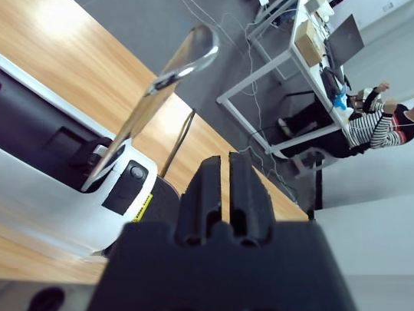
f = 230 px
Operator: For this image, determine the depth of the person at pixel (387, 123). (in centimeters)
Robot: Roughly 175.6 centimeters
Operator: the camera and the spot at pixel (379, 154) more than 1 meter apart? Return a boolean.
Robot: True
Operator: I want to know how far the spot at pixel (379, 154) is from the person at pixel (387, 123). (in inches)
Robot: Roughly 36.3 inches
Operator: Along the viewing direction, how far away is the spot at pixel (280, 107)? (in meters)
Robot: Roughly 2.838 meters
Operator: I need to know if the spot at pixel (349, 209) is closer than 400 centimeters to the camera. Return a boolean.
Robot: True
